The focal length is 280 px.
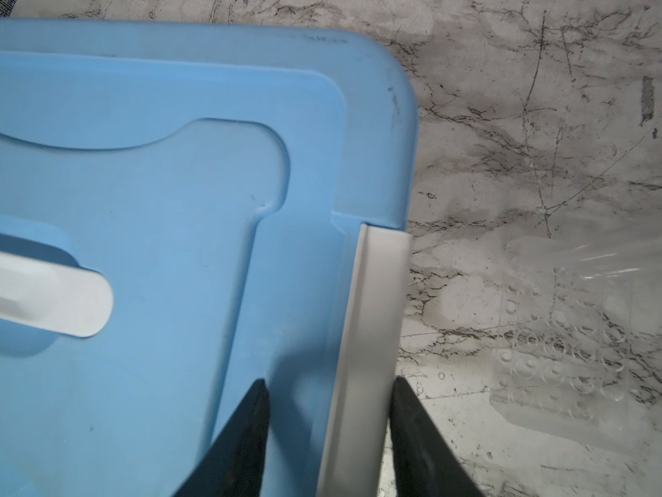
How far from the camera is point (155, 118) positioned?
118 millimetres

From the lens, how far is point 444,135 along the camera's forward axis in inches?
10.82

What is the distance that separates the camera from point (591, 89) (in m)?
0.261

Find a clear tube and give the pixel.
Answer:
(626, 251)

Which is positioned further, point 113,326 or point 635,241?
point 635,241

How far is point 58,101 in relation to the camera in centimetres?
12.8

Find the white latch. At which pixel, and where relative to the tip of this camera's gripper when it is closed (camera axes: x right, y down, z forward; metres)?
[367,322], offset (0.015, -0.025, -0.005)

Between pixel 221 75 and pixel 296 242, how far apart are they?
0.075 meters

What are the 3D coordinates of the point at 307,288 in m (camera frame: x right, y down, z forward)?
(-0.009, 0.013, 0.098)

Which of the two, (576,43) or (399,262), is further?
(576,43)

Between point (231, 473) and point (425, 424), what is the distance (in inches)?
1.89

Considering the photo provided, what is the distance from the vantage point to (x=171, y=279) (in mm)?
108

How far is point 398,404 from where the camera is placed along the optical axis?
82 mm

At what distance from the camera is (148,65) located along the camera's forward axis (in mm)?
117

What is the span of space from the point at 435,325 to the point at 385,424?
18.9cm

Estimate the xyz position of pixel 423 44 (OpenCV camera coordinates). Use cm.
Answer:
(9.7, -20.3, 28.9)

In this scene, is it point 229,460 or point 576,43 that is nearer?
point 229,460

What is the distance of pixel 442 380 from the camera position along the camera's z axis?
25.0 cm
